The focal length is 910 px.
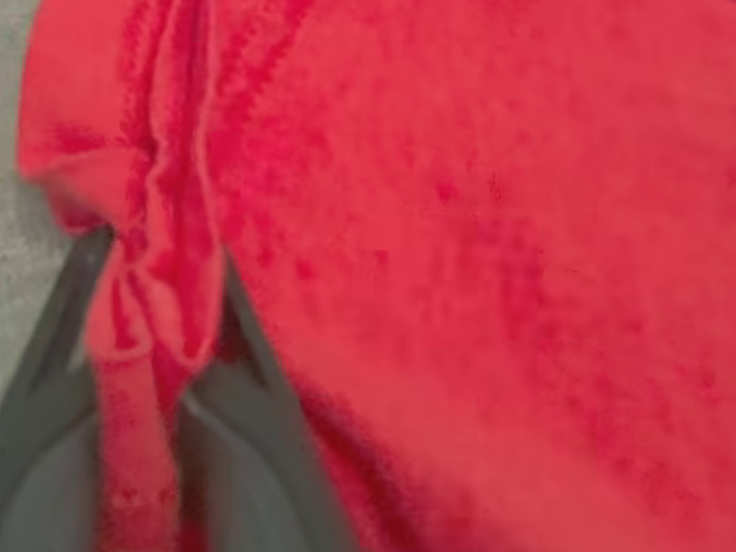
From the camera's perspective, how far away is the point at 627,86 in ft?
0.418

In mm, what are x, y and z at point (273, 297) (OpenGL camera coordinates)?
(-10, -2, -98)

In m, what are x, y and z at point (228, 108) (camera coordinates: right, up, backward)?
(-0.016, 0.020, -0.108)

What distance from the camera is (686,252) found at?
118 millimetres

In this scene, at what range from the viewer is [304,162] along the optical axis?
0.354ft

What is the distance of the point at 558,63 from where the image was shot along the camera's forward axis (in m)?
0.127

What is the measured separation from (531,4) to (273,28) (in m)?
0.037

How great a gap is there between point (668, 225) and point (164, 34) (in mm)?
65

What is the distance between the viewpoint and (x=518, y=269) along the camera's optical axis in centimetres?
11.0

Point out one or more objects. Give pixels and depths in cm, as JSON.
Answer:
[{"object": "garment", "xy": [699, 271], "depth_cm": 11.8}]

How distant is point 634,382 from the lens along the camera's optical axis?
10.9 cm

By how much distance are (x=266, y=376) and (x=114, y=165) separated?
3.2cm

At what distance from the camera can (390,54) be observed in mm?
120

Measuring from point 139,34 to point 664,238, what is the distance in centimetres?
6.7

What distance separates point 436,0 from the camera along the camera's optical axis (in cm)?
12.7
